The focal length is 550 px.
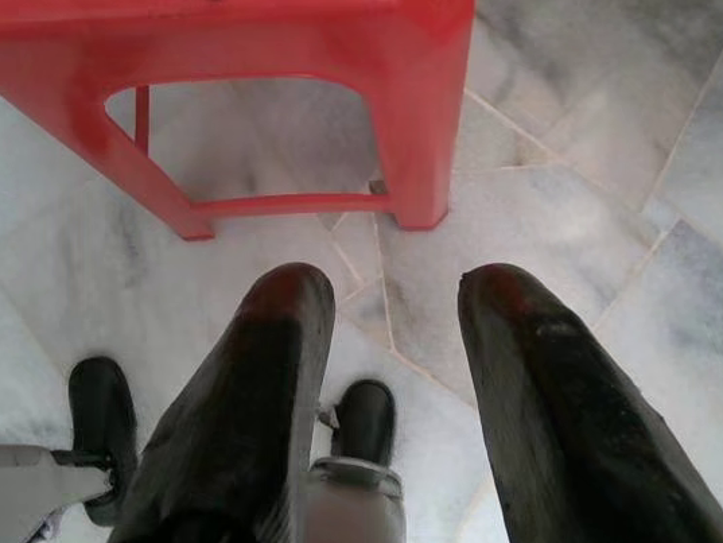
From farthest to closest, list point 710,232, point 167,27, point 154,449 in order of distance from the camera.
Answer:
1. point 710,232
2. point 167,27
3. point 154,449

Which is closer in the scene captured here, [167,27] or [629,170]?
[167,27]

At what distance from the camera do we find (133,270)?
679 mm

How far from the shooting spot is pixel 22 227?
688mm

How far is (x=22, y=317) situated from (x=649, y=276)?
0.78 meters

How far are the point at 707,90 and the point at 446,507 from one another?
24.04 inches

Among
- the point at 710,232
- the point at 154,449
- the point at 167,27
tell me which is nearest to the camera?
the point at 154,449

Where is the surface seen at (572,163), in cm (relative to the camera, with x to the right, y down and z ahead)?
(26.3, -13.5, 66.9)

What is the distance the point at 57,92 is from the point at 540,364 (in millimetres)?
299

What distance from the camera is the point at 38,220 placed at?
27.07 inches

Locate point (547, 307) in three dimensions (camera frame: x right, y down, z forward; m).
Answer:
(0.026, 0.005, 0.077)

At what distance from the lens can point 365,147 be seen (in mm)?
678

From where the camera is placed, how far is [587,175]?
2.191 feet

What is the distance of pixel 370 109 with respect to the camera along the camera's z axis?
1.032 ft

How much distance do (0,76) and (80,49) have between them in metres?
0.05

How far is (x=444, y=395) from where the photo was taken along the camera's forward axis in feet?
2.16

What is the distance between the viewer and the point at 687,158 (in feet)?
2.19

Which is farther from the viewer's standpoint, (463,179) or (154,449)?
(463,179)

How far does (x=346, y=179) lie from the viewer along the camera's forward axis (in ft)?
2.22

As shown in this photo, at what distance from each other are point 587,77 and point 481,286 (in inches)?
26.91

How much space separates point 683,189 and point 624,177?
2.95 inches

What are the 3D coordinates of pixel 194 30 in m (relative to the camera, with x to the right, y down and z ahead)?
(-0.072, -0.104, 0.229)

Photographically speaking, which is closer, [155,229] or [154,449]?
[154,449]
